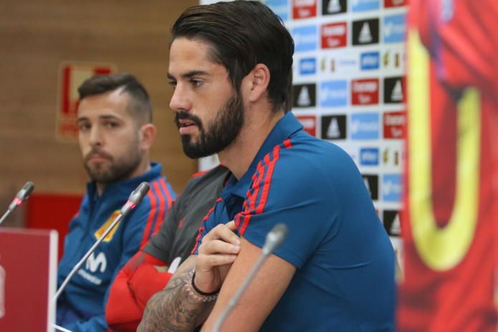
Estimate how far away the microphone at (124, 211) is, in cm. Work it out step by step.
Opposite edges: (147, 182), (54, 301)
Real size across the view ≈ 24.6 cm
Apparent size = √((147 - 54)² + (301 - 182)²) = 151 px
Focal length ≈ 2410 px
Distance = focal length · real size / apparent size = 2410 · 24.6 / 151 = 392.6 cm
